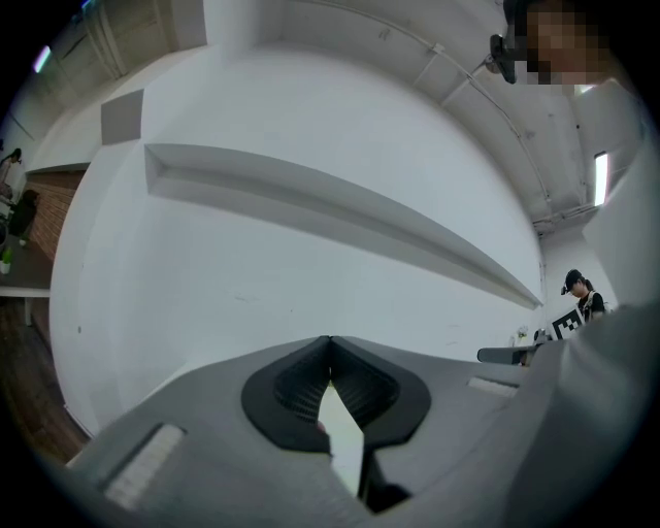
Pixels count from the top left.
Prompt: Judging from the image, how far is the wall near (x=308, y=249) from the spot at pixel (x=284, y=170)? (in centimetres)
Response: 30.1 centimetres

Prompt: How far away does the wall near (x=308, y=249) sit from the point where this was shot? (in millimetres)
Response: 594 millimetres

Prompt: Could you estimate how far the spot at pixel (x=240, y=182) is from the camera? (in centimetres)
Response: 55.9 centimetres

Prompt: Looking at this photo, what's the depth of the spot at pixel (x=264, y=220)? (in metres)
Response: 0.566 metres

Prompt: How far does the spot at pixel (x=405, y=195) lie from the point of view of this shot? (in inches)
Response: 21.6 inches

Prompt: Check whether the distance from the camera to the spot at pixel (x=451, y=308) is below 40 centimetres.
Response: nope

